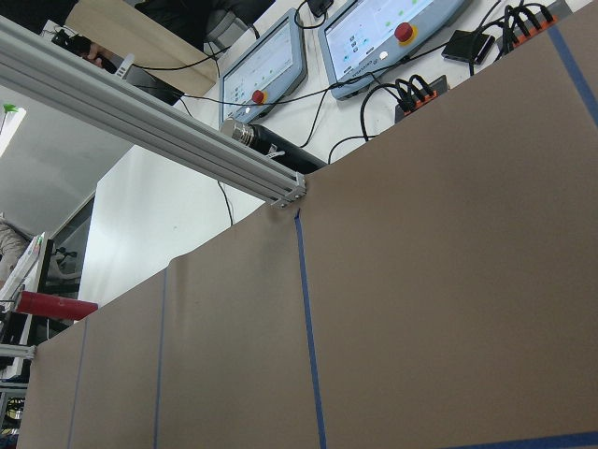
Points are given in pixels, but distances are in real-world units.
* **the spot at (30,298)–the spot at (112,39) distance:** 77.8 cm.
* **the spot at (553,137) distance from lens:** 43.7 cm.
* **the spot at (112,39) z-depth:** 112.3 cm.
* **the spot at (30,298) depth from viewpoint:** 126.9 cm.
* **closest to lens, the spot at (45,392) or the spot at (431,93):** The spot at (431,93).
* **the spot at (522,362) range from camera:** 39.7 cm.
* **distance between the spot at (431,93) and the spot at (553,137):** 24.4 cm.
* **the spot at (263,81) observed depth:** 102.0 cm.
